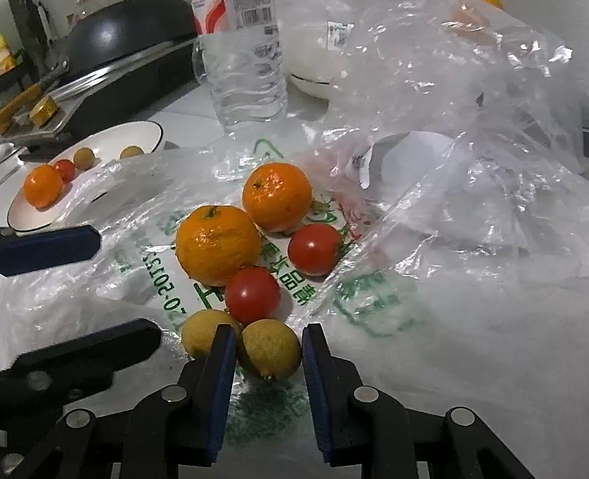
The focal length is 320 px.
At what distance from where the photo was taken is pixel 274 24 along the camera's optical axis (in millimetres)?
224

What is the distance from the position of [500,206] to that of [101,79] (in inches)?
18.46

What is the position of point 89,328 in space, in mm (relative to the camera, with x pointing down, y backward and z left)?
(53, -157, 120)

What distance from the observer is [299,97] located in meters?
0.359

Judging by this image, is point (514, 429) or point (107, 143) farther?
point (107, 143)

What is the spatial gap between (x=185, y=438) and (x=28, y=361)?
5.3 centimetres

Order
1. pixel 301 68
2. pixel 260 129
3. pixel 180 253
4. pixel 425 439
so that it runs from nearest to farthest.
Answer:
pixel 425 439, pixel 180 253, pixel 260 129, pixel 301 68

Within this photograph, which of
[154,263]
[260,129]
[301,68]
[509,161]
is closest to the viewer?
[509,161]

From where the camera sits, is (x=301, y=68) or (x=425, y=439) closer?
(x=425, y=439)

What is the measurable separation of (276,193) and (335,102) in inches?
3.19

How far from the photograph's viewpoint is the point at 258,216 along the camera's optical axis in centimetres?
18.2

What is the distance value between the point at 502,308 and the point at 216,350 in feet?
0.415

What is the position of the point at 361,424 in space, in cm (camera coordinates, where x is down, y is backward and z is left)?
(4.7, -7.1, -1.8)

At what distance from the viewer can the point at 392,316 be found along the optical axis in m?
0.145

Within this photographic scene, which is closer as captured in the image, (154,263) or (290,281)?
(290,281)

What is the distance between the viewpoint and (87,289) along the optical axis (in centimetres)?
17.9

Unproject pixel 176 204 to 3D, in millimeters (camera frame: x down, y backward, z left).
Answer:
(-25, -216, 83)

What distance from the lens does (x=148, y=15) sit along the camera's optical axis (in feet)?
1.286

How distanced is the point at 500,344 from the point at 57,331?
9.56 inches

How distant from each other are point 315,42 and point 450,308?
29.0 centimetres

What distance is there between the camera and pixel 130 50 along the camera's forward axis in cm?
38.7

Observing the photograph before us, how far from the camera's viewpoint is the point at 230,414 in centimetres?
12.0

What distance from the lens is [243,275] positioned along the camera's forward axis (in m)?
0.147
